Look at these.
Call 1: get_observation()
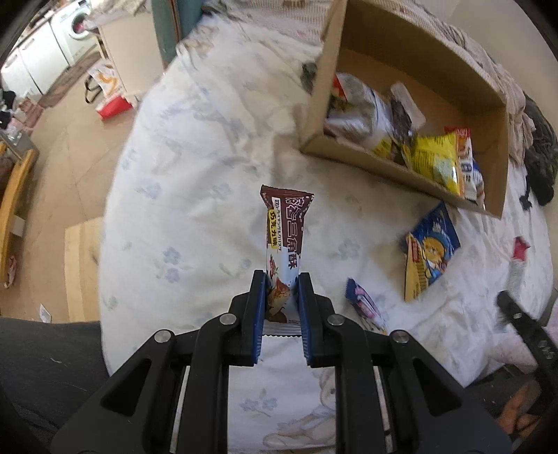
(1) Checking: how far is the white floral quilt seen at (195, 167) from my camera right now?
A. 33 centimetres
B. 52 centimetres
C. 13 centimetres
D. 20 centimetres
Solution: D
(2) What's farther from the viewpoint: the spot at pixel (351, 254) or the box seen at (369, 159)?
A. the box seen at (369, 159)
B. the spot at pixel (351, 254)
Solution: B
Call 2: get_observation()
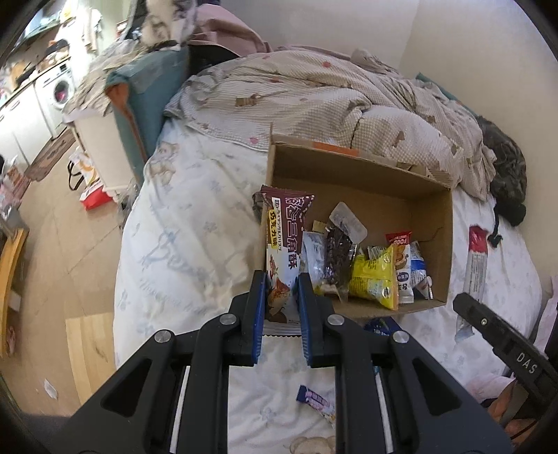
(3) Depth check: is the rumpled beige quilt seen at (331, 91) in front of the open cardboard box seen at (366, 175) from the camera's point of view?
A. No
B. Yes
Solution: A
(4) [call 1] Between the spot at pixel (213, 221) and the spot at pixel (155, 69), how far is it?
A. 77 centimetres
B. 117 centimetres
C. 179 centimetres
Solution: A
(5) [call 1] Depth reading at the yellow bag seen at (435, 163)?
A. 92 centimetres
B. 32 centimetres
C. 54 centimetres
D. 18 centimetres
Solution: D
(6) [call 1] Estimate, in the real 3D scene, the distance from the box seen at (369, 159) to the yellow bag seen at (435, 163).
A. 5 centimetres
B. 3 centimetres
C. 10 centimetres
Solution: C
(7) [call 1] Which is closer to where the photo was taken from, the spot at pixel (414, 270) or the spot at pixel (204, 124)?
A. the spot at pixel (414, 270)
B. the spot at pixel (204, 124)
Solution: A
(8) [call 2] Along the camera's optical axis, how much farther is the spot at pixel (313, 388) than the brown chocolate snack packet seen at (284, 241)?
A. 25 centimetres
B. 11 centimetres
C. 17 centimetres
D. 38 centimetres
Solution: B
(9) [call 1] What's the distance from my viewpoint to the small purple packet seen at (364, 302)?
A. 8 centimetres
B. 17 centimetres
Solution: B
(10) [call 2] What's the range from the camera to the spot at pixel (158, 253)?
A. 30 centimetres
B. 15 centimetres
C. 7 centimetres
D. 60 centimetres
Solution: A
